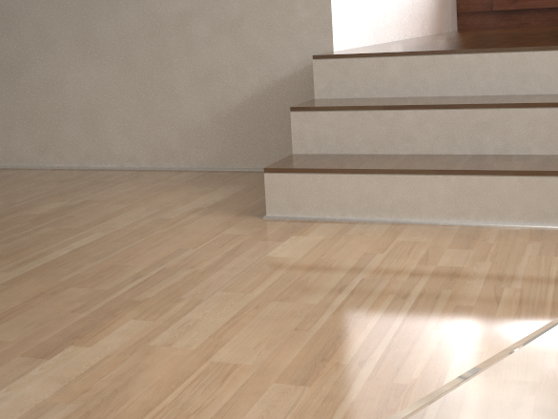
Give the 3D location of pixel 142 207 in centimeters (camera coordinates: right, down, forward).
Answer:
(-44, -1, 272)

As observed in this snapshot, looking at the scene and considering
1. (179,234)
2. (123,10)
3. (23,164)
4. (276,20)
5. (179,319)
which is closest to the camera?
(179,319)

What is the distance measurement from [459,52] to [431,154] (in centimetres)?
39

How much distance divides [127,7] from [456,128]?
5.03 feet

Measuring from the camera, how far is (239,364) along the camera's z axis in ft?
4.75

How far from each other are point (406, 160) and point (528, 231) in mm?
424

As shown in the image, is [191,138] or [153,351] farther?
[191,138]

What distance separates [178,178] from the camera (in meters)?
3.21

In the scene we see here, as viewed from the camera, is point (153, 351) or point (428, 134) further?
point (428, 134)

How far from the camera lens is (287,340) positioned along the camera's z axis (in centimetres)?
154

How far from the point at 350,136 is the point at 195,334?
45.5 inches

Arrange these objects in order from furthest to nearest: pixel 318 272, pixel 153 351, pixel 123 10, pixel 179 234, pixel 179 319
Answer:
pixel 123 10 → pixel 179 234 → pixel 318 272 → pixel 179 319 → pixel 153 351

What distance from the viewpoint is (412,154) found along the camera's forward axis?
2526 mm

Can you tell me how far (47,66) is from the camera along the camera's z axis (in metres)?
3.51

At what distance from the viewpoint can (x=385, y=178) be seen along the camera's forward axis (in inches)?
91.2

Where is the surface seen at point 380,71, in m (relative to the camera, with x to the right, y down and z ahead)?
(0.34, -0.46, 2.76)

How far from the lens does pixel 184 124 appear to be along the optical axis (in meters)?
3.34

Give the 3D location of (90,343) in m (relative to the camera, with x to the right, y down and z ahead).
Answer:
(-0.35, 0.24, 1.58)

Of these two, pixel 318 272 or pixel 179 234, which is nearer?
pixel 318 272

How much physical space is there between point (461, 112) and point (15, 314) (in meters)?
1.37

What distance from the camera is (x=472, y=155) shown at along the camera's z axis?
8.05 ft

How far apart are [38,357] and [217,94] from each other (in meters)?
1.88

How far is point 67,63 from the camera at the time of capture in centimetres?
347
